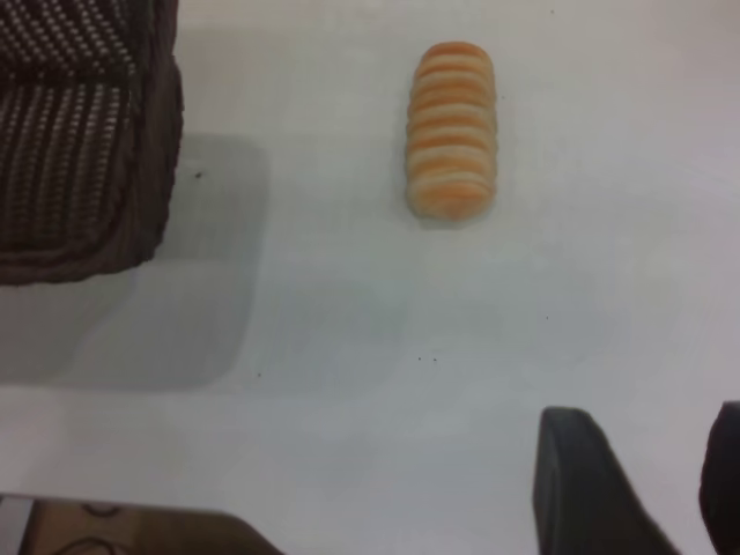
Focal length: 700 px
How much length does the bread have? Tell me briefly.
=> 12.8 cm, roughly.
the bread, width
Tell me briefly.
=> About 6.1 cm across.
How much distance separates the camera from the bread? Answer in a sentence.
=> It's about 47.1 cm away.
